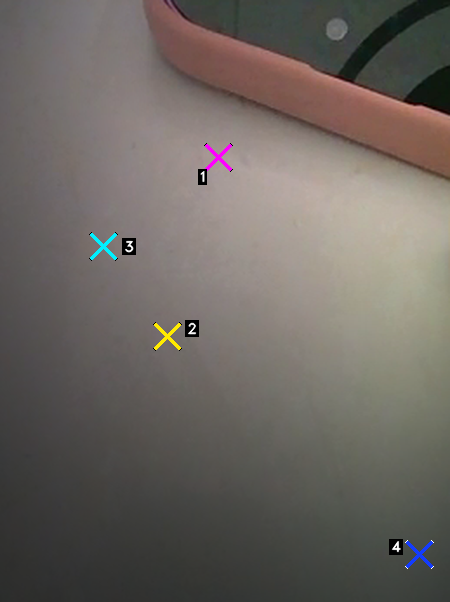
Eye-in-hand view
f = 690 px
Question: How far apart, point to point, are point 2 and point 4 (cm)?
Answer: around 3.8 cm

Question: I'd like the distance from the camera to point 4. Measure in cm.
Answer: around 7.6 cm

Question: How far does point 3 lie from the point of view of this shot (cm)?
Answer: around 9.0 cm

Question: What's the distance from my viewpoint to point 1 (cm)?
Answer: around 9.7 cm

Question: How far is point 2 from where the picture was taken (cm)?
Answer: around 8.5 cm

